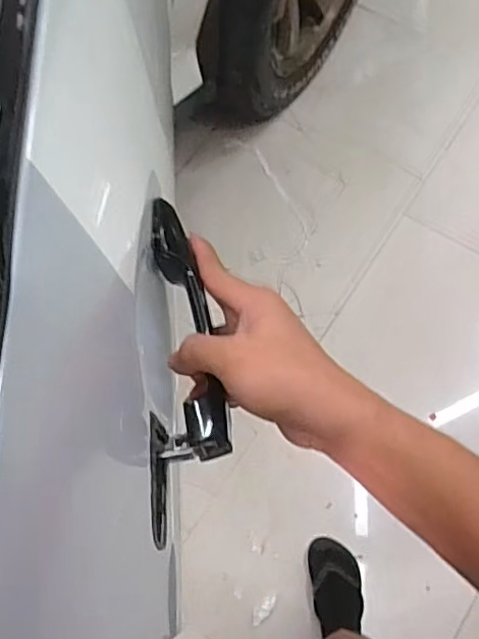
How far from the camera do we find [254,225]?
1.720 meters

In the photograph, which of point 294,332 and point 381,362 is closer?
point 294,332

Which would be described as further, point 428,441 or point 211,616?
point 211,616

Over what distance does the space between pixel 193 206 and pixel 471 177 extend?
850mm

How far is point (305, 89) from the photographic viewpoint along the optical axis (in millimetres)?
1934

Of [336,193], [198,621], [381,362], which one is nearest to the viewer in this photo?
[198,621]

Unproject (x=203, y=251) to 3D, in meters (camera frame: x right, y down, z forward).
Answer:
(-0.026, -0.047, 0.432)

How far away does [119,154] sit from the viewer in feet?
1.964

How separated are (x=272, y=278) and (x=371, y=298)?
264 mm

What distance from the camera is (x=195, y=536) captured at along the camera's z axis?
1.392m

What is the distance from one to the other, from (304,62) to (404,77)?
0.526 meters

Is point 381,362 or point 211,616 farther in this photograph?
point 381,362

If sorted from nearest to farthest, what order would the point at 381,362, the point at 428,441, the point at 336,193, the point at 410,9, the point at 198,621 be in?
the point at 428,441 → the point at 198,621 → the point at 381,362 → the point at 336,193 → the point at 410,9

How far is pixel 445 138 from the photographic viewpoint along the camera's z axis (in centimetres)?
192.1

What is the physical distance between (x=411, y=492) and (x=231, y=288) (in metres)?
0.166

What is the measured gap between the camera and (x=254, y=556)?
4.524 feet

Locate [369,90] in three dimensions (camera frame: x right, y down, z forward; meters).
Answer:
(0.418, -0.743, 2.119)

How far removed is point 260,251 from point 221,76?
454mm

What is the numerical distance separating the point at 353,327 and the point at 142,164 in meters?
1.097

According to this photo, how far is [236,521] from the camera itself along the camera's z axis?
141.1 cm

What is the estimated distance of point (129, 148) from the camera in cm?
61.2

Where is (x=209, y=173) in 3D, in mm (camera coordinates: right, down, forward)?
(-89, -407, 1766)

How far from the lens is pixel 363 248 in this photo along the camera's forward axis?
1667mm
